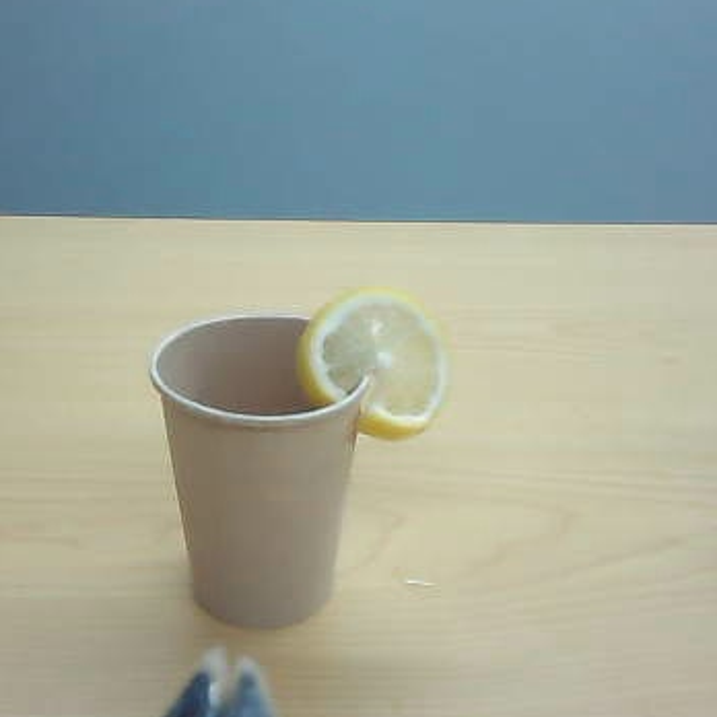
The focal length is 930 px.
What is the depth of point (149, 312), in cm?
57.1
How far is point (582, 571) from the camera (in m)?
0.36
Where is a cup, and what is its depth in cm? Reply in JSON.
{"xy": [262, 458], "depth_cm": 29.0}
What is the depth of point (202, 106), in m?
0.70
